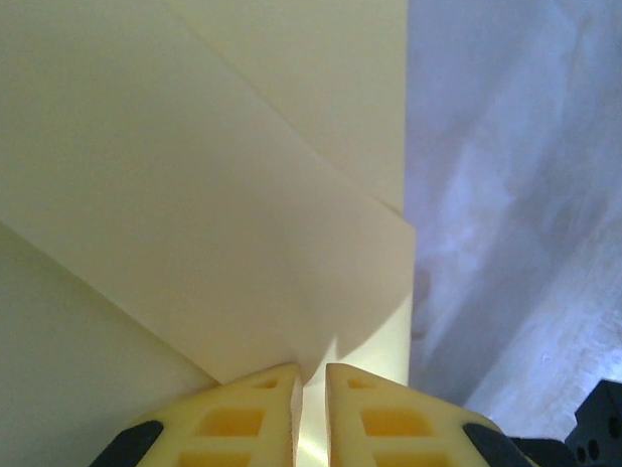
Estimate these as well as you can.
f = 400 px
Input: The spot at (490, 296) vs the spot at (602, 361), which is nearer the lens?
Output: The spot at (490, 296).
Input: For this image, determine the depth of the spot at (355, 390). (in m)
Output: 0.075 m.
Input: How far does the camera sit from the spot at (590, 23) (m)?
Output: 0.127 m.
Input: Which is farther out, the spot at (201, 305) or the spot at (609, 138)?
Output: The spot at (609, 138).
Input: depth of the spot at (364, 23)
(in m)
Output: 0.074 m.
